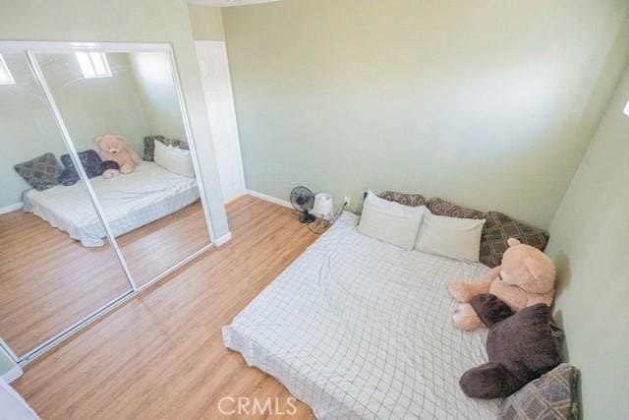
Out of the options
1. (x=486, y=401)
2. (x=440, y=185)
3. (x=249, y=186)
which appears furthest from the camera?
(x=249, y=186)

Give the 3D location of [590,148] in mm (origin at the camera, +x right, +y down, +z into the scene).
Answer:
(1841, -414, 1734)

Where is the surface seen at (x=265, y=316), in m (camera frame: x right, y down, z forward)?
(-0.33, 0.71, 1.74)

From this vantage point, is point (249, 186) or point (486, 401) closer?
point (486, 401)

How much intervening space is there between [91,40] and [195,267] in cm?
195

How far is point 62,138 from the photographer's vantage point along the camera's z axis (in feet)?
5.66

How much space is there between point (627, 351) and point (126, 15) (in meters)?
3.08

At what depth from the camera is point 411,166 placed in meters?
2.50

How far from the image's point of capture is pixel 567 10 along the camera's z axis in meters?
1.58

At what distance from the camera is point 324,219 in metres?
3.26

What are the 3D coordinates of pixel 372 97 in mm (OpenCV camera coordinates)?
(547, -1048, 2430)

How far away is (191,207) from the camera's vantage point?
2.78m

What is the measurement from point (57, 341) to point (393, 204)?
2.94 meters

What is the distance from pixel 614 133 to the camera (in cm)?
145

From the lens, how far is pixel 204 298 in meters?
2.30

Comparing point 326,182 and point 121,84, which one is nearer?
point 121,84

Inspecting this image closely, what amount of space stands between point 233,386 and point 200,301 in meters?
0.83

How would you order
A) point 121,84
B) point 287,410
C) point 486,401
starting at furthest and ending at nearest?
point 121,84
point 287,410
point 486,401

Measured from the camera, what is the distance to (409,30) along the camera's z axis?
206 cm

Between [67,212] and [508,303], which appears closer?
[508,303]

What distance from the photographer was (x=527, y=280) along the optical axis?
151 centimetres

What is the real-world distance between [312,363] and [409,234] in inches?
54.9

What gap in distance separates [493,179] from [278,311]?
79.5 inches
